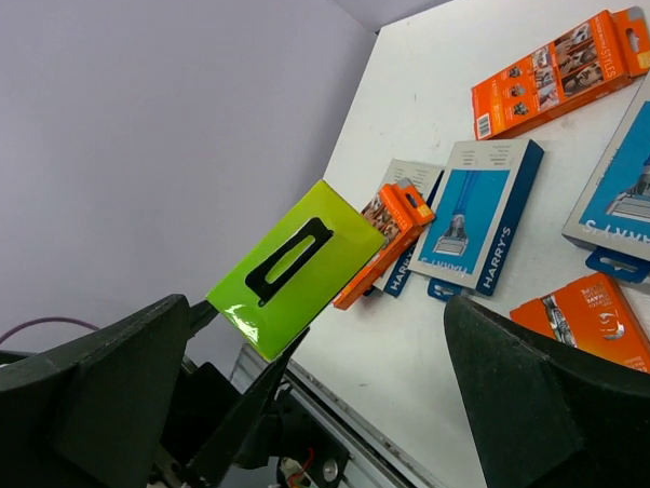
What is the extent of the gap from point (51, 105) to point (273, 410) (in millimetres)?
579

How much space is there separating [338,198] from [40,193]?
622mm

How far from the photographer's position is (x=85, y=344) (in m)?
0.095

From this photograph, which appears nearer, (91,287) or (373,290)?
(373,290)

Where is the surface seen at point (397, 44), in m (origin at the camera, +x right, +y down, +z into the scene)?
(0.144, -0.393, 0.836)

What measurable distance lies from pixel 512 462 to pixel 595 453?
0.112 ft

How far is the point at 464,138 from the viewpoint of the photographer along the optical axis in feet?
2.026

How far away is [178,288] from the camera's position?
0.812 metres

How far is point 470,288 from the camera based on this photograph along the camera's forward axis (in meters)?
0.495

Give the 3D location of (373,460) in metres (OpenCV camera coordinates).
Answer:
(0.063, 0.283, 0.555)

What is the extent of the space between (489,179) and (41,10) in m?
0.691

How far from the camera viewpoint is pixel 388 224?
0.593 m

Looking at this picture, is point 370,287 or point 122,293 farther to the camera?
point 122,293

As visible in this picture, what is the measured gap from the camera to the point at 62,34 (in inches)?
25.26

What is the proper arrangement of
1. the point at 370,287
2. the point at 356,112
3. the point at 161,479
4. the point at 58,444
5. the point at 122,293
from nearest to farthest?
the point at 58,444, the point at 161,479, the point at 370,287, the point at 122,293, the point at 356,112

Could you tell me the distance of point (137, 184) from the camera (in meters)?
0.739

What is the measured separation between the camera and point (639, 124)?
1.330 feet

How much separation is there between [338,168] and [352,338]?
355 millimetres

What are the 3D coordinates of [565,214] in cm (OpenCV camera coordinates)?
(26.3, -3.3, 46.7)

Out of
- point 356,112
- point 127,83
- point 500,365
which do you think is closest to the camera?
point 500,365

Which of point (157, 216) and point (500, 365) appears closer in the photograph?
point (500, 365)

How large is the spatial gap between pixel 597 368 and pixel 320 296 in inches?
6.60

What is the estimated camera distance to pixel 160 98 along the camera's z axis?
2.411 feet
